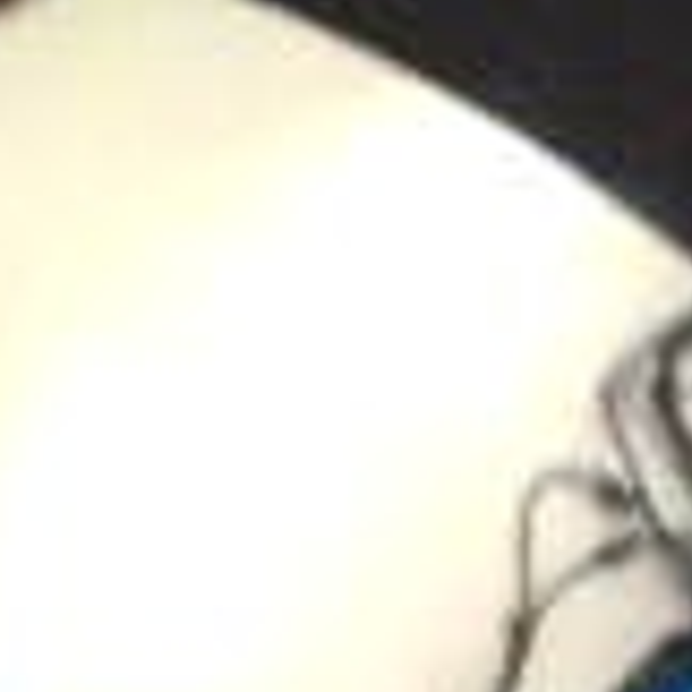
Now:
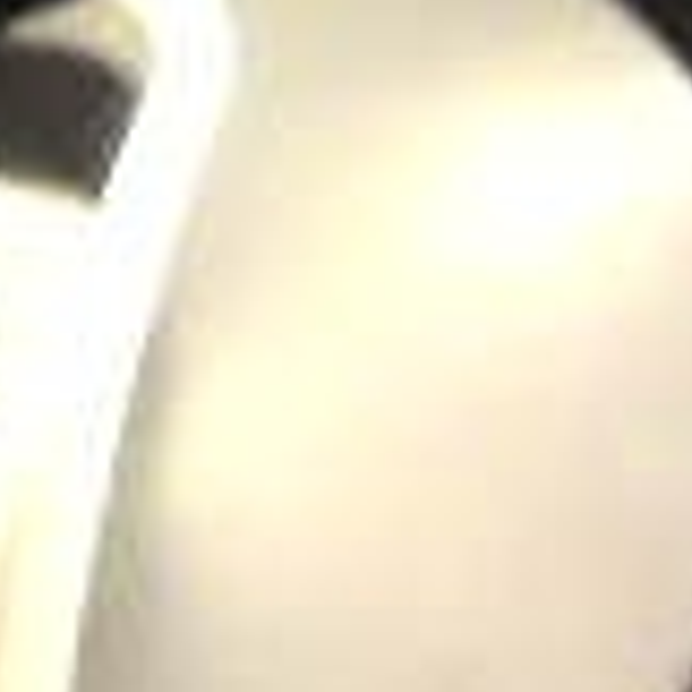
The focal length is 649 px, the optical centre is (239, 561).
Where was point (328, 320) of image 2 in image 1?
[31, 388]
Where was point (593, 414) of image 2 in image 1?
[326, 402]
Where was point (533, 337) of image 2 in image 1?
[245, 348]
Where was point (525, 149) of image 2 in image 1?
[223, 182]
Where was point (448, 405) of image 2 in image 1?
[159, 434]
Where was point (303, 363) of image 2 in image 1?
[9, 432]
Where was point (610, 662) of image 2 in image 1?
[405, 644]
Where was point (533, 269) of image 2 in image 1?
[239, 286]
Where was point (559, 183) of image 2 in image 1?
[262, 202]
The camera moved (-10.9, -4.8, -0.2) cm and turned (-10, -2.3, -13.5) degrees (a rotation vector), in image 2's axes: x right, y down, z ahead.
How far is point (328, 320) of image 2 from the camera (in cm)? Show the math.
In image 1: (31, 388)
Lens distortion: too large to triangulate
Depth by eye ≈ 30.5 cm
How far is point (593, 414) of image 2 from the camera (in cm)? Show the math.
In image 1: (326, 402)
Lens distortion: too large to triangulate
Depth by eye ≈ 32.4 cm
